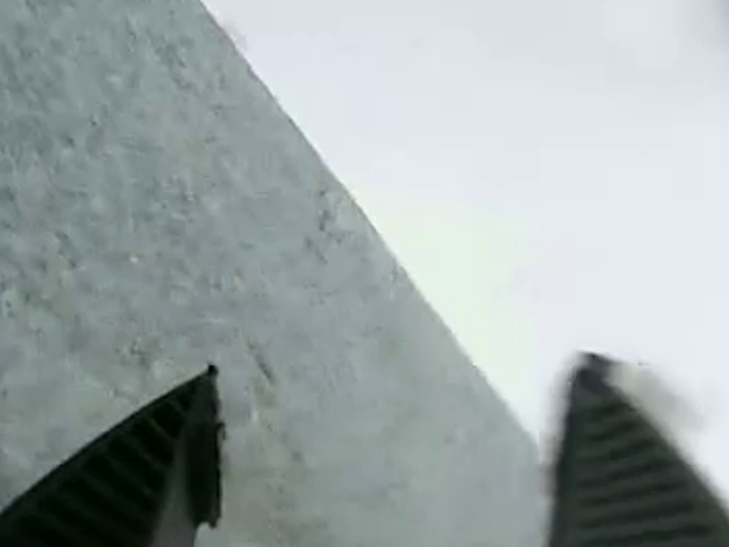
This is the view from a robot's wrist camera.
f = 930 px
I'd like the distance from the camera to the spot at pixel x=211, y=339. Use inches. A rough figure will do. 13 in
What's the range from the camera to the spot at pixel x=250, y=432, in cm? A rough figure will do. 32 cm
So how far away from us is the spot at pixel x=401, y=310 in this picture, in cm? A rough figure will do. 49 cm
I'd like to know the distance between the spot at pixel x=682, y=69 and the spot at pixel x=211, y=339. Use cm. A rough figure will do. 26 cm
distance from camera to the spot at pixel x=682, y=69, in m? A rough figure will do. 0.44 m
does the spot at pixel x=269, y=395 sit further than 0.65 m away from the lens no
